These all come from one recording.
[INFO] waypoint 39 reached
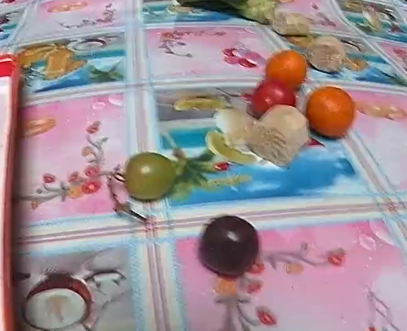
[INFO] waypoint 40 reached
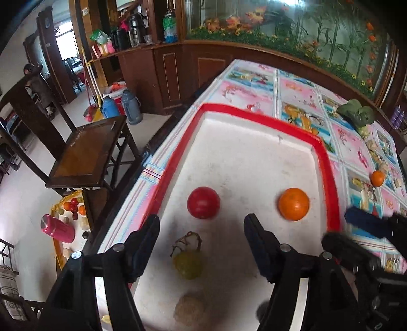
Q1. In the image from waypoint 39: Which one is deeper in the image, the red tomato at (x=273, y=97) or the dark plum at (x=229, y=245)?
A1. The red tomato

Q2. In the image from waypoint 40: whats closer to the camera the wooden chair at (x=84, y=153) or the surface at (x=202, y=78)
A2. The wooden chair at (x=84, y=153)

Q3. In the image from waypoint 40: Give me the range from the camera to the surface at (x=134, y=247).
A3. 7.5 cm

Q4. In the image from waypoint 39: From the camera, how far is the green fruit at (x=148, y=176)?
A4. 19.5 cm

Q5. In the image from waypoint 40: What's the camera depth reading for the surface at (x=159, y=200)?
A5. 14.8 cm

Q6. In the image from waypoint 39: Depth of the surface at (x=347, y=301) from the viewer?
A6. 16.1 cm

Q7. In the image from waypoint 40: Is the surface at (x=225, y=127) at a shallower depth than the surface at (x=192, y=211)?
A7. No

